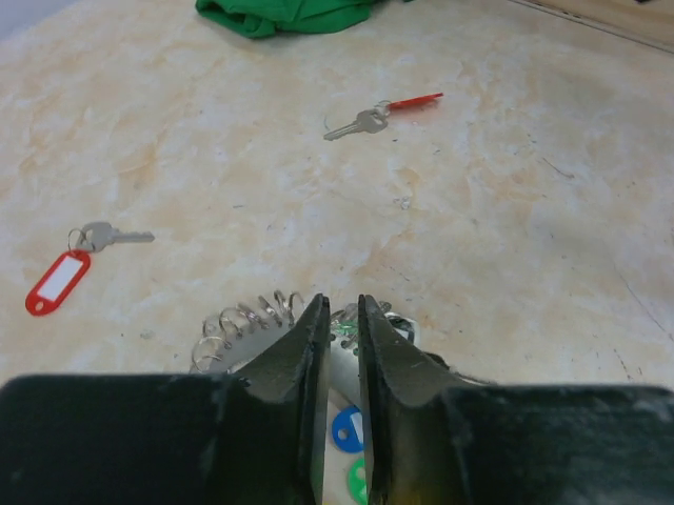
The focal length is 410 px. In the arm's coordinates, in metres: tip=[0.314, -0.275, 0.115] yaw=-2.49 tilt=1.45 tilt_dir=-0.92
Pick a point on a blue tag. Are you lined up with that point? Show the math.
Blue tag: at (348, 423)
Spot straight below the gripper: (355, 374)
Error right in the picture ≈ -0.005 m
Error up in the picture ≈ -0.023 m
Picture right, in the arm's axes = (cos(yaw), sin(yaw)) = (cos(-2.49), sin(-2.49)) = (-0.795, -0.606)
Picture up, in the arm's axes = (-sin(yaw), cos(yaw)) = (0.606, -0.795)
Move = error right × picture right + error up × picture up = -0.005 × (-0.795, -0.606) + (-0.023) × (0.606, -0.795) = (-0.010, 0.021) m
New position = tip + move = (0.314, -0.275) + (-0.010, 0.021) = (0.304, -0.254) m
Distance to move = √((-0.010)² + 0.021²) = 0.023 m
Lined up (within 0.02 m)? 0.023 ≥ 0.02, so no
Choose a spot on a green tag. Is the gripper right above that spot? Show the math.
Green tag: at (356, 473)
Spot straight below the gripper: (355, 374)
Error right in the picture ≈ -0.001 m
Error up in the picture ≈ -0.046 m
Picture right, in the arm's axes = (cos(yaw), sin(yaw)) = (cos(-2.49), sin(-2.49)) = (-0.795, -0.606)
Picture up, in the arm's axes = (-sin(yaw), cos(yaw)) = (0.606, -0.795)
Move = error right × picture right + error up × picture up = -0.001 × (-0.795, -0.606) + (-0.046) × (0.606, -0.795) = (-0.027, 0.037) m
New position = tip + move = (0.314, -0.275) + (-0.027, 0.037) = (0.287, -0.238) m
Distance to move = √((-0.027)² + 0.037²) = 0.046 m
Lined up (within 0.02 m)? 0.046 ≥ 0.02, so no
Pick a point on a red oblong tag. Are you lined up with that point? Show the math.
Red oblong tag: at (68, 268)
Spot straight below the gripper: (355, 374)
Error right in the picture ≈ -0.188 m
Error up in the picture ≈ 0.072 m
Picture right, in the arm's axes = (cos(yaw), sin(yaw)) = (cos(-2.49), sin(-2.49)) = (-0.795, -0.606)
Picture up, in the arm's axes = (-sin(yaw), cos(yaw)) = (0.606, -0.795)
Move = error right × picture right + error up × picture up = -0.188 × (-0.795, -0.606) + 0.072 × (0.606, -0.795) = (0.193, 0.057) m
New position = tip + move = (0.314, -0.275) + (0.193, 0.057) = (0.507, -0.218) m
Distance to move = √(0.193² + 0.057²) = 0.201 m
Lined up (within 0.02 m)? 0.201 ≥ 0.02, so no
